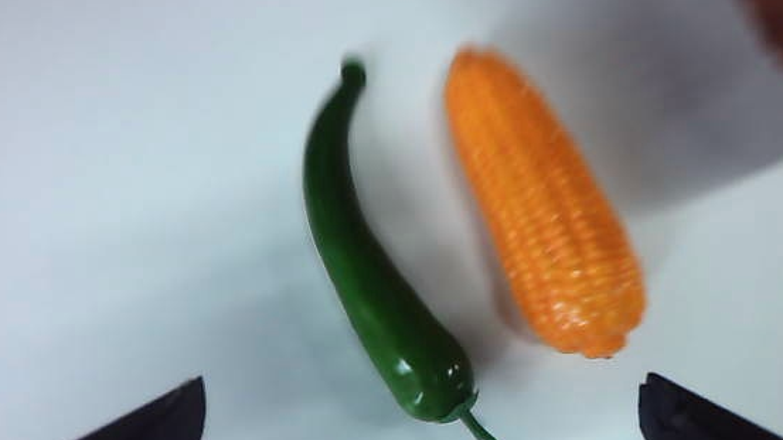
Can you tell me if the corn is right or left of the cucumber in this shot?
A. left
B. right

B.

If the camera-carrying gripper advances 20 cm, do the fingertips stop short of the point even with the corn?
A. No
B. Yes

A.

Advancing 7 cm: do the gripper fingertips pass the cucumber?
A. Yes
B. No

B.

